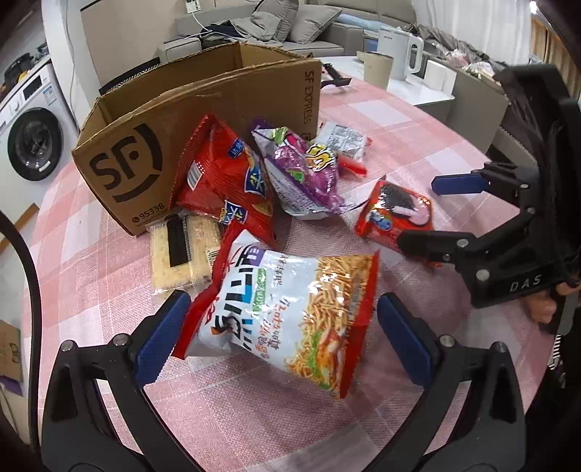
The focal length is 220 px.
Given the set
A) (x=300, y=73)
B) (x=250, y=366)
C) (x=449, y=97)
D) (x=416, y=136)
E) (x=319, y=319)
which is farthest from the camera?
(x=449, y=97)

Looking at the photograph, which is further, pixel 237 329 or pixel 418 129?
pixel 418 129

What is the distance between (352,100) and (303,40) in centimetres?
136.2

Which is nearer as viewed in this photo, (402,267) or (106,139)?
(106,139)

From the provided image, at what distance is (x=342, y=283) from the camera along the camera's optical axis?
9.3cm

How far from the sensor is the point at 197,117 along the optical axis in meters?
0.13

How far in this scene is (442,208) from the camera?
17.3 centimetres

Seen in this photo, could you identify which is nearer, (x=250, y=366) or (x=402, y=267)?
(x=250, y=366)

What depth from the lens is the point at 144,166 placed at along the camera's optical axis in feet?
0.42

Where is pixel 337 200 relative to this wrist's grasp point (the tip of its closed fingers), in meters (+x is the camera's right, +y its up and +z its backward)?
(0.035, 0.052, -0.013)

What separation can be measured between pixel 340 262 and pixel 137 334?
0.305ft

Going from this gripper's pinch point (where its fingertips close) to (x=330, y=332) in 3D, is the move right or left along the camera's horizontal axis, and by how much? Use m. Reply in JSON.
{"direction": "right", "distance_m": 0.020}

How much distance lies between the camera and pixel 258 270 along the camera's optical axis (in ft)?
0.33

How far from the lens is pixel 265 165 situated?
0.467 feet

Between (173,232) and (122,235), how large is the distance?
0.07m

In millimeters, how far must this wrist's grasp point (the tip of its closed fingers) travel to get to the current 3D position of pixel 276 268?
34

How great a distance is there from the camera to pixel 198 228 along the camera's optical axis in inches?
6.30

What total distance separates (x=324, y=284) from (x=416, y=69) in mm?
960

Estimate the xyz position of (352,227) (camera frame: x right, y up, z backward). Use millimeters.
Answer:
(53, 0, -167)

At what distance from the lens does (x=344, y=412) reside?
3.70 inches

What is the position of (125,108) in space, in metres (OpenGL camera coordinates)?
(-0.190, 0.142, -0.190)

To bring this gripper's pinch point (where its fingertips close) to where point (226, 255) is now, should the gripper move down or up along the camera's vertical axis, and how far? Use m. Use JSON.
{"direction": "up", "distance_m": 0.019}

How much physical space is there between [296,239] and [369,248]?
0.05 meters

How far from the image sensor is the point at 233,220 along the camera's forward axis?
0.433ft

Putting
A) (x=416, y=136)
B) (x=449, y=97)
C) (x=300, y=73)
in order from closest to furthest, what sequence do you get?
(x=300, y=73)
(x=416, y=136)
(x=449, y=97)

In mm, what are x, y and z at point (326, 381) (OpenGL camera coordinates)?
(19, -67, -79)

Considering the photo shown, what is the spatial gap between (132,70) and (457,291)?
201.7cm
